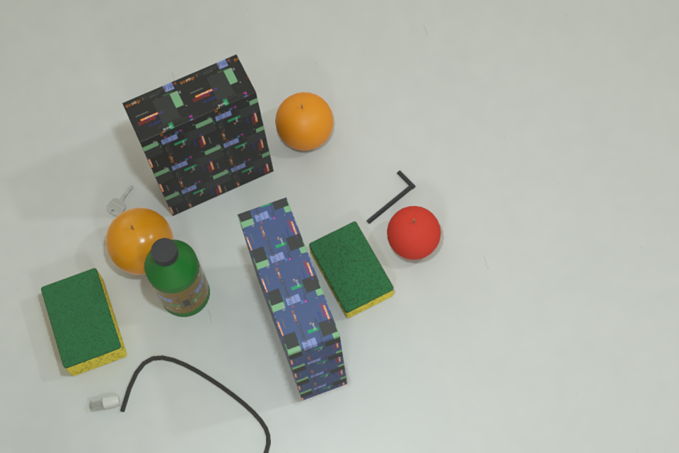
What distance separates the bottle at (177, 277) from the camera?
(a) 4 feet (b) 3 feet
(a)
How much distance separates the camera from the spot at (128, 386)?
(a) 8 feet (b) 3 feet (c) 5 feet
(c)
Find the distance between the key at (118, 203) and the camera.
(a) 5 feet (b) 3 feet
(a)
Could you check if the spot at (179, 264) is closer to the camera than 3 feet?
(a) Yes (b) No
(b)
what depth is the sponge at (83, 322) at
(a) 7 feet (b) 3 feet (c) 5 feet
(c)
how far away is the plug at (105, 402) from the camera in this shot
(a) 3 feet (b) 5 feet
(b)
What's the distance between the key at (118, 203) and the plug at (105, 402)? Use feet. Roughly is fine.
1 foot
